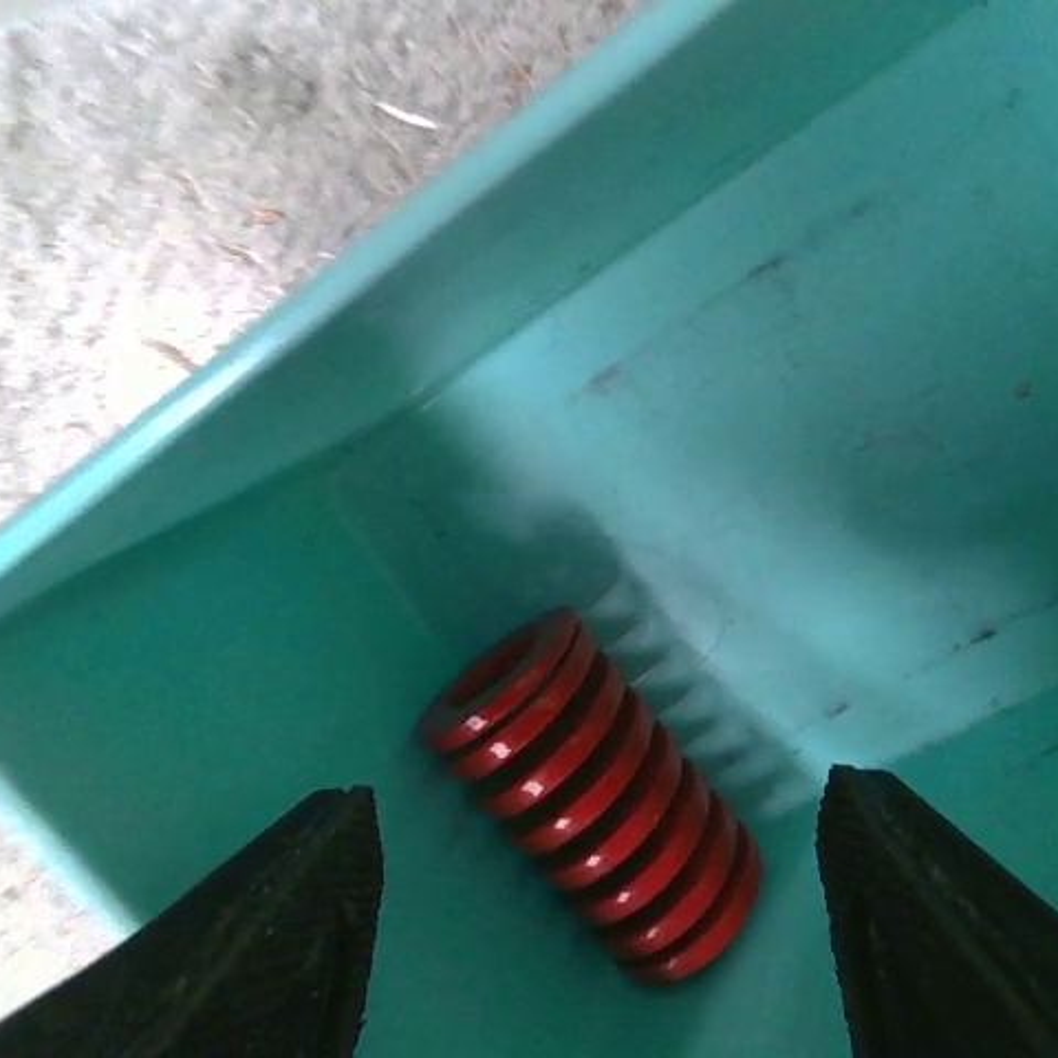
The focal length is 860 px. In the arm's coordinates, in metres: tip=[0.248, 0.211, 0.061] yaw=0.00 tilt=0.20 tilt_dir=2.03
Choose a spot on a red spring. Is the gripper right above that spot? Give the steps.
Red spring: pixel (565, 754)
Going straight down, the gripper lands at: (600, 716)
Offset right in the image ≈ -0.005 m
Offset up in the image ≈ -0.004 m
Image right, in the arm's axes = (cos(yaw), sin(yaw)) = (cos(0.00), sin(0.00)) = (1.000, 0.000)
Image up, in the arm's axes = (-sin(yaw), cos(yaw)) = (0.000, 1.000)
Move = offset right · image right + offset up · image up = -0.005 · (1.000, 0.000) + (-0.004) · (0.000, 1.000) = (-0.005, -0.004) m
New position = tip + move = (0.248, 0.211) + (-0.005, -0.004) = (0.243, 0.207) m
Length of the move = √((-0.005)² + (-0.004)²) = 0.006 m
Lined up (within 0.02 m)? 0.006 < 0.02, so yes
